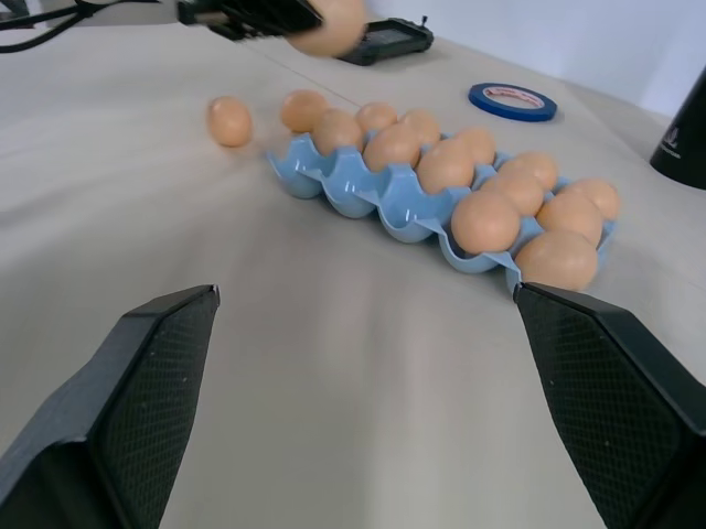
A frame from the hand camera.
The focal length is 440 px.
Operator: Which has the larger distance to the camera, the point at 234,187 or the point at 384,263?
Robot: The point at 234,187
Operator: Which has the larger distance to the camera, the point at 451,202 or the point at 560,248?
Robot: The point at 451,202
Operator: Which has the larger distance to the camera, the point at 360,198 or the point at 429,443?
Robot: The point at 360,198
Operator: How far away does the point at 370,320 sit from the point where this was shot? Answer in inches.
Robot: About 10 inches
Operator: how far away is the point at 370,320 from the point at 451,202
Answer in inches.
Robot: About 4 inches
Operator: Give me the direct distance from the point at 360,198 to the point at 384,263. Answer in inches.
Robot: About 2 inches
